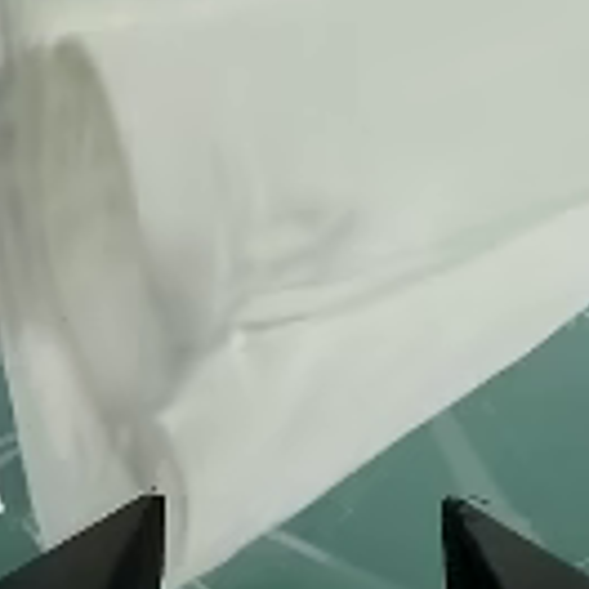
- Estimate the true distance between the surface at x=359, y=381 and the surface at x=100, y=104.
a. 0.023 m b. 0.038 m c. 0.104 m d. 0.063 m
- c. 0.104 m
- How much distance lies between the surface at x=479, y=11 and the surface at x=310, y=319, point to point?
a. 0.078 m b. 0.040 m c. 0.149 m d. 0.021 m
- a. 0.078 m
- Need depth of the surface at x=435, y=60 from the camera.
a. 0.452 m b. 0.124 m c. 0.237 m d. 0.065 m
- c. 0.237 m
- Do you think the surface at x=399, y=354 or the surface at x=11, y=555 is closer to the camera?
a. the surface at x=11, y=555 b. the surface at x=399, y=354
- a. the surface at x=11, y=555
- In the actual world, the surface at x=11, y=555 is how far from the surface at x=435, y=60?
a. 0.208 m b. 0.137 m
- b. 0.137 m
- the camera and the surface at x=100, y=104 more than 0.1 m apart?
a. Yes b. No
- a. Yes
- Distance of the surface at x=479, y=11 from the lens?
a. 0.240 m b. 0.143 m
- a. 0.240 m
